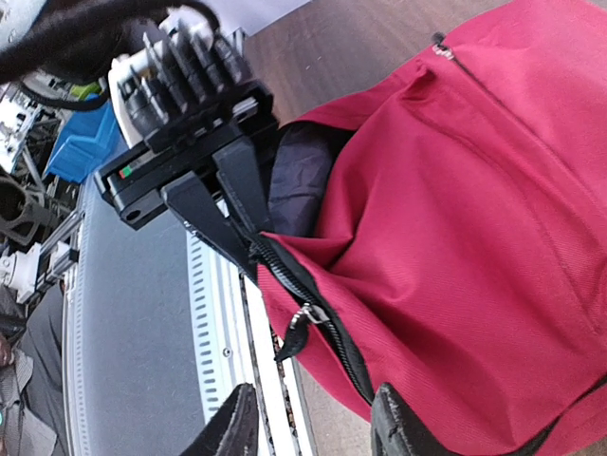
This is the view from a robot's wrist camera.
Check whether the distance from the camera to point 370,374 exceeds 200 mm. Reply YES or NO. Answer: NO
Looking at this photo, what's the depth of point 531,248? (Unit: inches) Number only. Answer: 5.9
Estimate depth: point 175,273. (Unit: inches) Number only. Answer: 16.0
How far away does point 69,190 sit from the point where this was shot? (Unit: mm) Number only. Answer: 2680
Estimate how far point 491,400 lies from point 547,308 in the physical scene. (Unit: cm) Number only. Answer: 5.9
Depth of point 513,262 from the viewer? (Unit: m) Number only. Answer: 0.152
